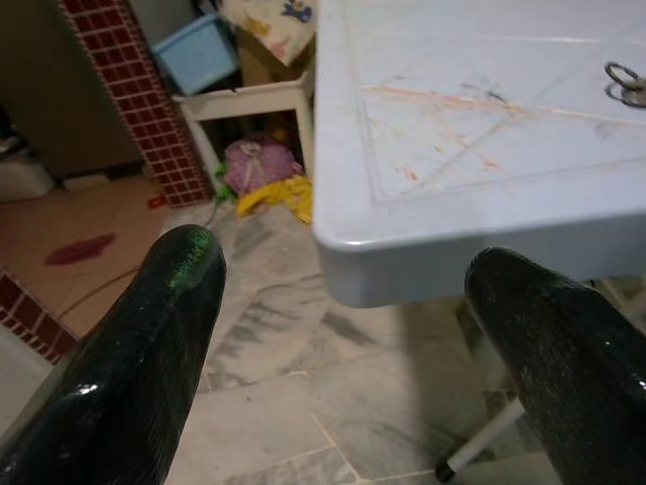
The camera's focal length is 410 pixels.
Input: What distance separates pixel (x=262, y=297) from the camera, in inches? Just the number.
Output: 46.8
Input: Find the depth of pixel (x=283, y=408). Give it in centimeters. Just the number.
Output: 92.9
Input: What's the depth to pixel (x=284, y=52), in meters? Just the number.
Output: 1.276
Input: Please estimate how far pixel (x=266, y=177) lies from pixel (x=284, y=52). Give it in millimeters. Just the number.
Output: 439
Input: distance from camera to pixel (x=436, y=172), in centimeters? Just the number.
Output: 21.8
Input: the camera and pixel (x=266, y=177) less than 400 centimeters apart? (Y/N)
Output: Y
